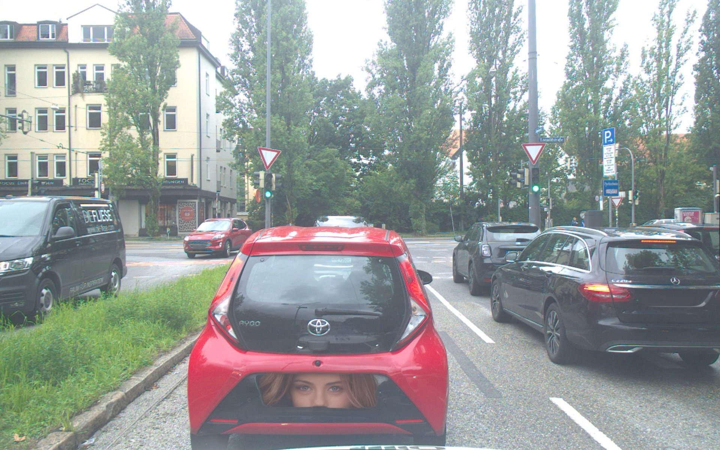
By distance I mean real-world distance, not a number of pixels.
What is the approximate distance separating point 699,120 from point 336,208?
36.9 meters

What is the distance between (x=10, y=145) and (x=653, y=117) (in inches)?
2467

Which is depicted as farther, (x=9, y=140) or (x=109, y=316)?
(x=9, y=140)

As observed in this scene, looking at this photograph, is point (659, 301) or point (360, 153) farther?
point (360, 153)

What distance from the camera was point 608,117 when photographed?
193 feet

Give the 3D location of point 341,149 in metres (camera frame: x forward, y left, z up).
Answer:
(71.25, 2.90, 8.13)

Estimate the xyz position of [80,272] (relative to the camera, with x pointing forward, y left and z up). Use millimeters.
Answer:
(10433, 4917, -847)

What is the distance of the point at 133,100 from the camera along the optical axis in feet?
161

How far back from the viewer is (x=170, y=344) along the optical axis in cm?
658

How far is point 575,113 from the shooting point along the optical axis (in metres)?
57.8

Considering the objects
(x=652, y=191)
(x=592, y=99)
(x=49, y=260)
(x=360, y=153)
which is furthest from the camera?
(x=360, y=153)

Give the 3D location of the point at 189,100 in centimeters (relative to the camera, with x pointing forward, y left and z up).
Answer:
(5898, 1720, 1121)

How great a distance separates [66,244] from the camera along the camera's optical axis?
9.92m

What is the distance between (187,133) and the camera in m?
59.0

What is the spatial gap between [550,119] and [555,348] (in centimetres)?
5181

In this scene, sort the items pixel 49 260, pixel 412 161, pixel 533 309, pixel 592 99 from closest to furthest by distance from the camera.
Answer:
pixel 533 309
pixel 49 260
pixel 412 161
pixel 592 99

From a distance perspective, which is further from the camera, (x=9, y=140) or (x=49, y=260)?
(x=9, y=140)

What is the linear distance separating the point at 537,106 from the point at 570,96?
3.91 m

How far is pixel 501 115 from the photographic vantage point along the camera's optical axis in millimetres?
57609

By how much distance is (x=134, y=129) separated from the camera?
5904 centimetres

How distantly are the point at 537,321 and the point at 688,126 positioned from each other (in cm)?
6950

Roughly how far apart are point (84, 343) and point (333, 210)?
5331cm

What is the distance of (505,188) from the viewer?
2399 inches
